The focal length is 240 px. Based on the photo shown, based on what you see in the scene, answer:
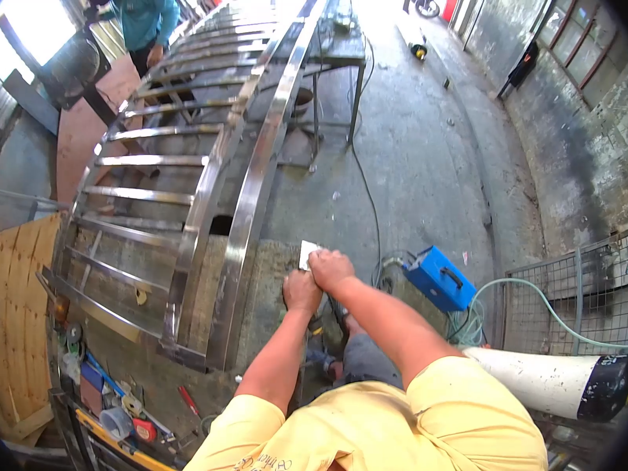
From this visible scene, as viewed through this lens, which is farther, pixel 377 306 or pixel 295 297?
pixel 295 297

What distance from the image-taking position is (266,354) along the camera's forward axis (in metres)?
0.38

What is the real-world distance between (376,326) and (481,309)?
4.603ft

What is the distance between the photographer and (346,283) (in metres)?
0.48

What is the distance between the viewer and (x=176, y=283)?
1.731 ft

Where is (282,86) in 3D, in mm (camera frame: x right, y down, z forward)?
(-99, -489, 684)

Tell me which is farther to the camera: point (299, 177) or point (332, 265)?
point (299, 177)

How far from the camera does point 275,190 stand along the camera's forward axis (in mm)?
1427

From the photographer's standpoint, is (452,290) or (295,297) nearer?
(295,297)

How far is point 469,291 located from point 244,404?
47.55 inches

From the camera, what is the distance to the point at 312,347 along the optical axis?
3.853ft

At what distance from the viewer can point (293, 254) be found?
0.62 m

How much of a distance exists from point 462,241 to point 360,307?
1.33 metres

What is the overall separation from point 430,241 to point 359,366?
1.02 m

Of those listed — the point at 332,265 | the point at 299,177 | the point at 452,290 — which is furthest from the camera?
the point at 299,177

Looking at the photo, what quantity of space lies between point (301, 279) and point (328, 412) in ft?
0.97

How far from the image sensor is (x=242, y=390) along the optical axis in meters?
0.32

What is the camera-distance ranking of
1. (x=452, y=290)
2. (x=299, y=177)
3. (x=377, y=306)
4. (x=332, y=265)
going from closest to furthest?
(x=377, y=306) → (x=332, y=265) → (x=452, y=290) → (x=299, y=177)

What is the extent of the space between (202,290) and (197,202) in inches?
9.18

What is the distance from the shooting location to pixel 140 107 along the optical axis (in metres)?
1.50

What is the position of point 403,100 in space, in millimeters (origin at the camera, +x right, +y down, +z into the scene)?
(744, -1093, 1654)

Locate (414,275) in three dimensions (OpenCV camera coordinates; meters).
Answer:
(0.570, 0.231, 1.272)

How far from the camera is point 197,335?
55.1 centimetres
